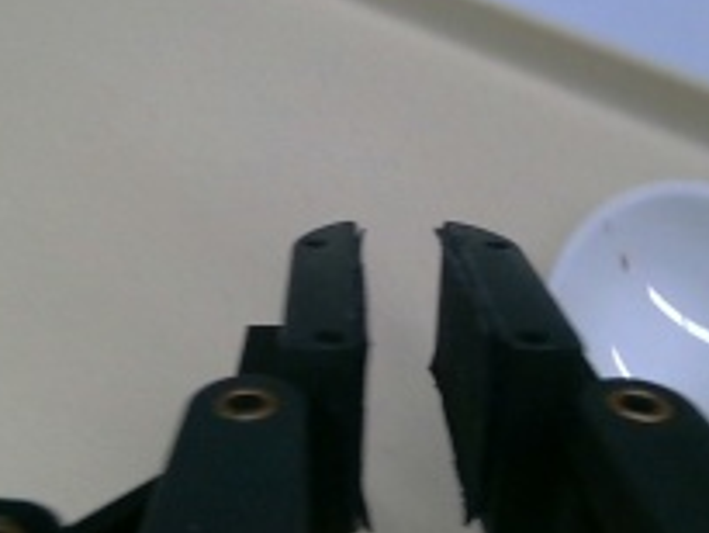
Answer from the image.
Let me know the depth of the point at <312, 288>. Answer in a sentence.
The depth of the point at <312, 288> is 3.5 in.
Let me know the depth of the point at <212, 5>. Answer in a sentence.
The depth of the point at <212, 5> is 8.2 in.
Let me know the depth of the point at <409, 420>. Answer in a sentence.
The depth of the point at <409, 420> is 5.5 in.
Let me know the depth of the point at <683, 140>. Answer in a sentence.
The depth of the point at <683, 140> is 6.9 in.
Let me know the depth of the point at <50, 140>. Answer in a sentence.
The depth of the point at <50, 140> is 7.1 in.
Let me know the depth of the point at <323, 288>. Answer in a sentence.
The depth of the point at <323, 288> is 3.5 in.
